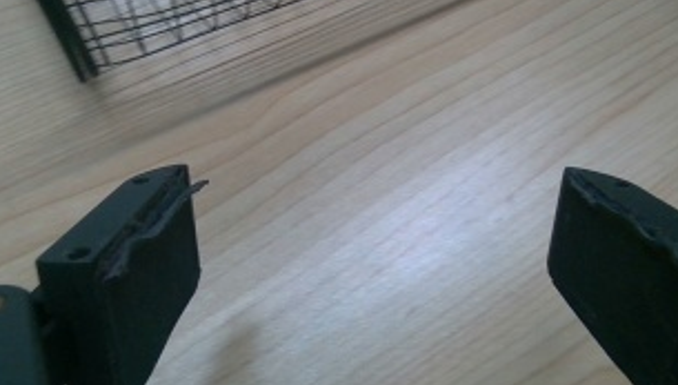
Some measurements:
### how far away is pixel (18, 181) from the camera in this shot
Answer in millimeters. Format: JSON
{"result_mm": 151}

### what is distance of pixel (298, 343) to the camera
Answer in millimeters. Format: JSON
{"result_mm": 127}

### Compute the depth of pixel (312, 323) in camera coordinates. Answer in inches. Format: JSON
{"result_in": 5.1}

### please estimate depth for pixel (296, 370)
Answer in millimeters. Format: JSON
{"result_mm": 123}

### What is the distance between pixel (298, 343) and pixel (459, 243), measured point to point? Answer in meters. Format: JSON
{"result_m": 0.055}

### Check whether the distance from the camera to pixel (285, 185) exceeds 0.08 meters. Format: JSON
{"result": true}

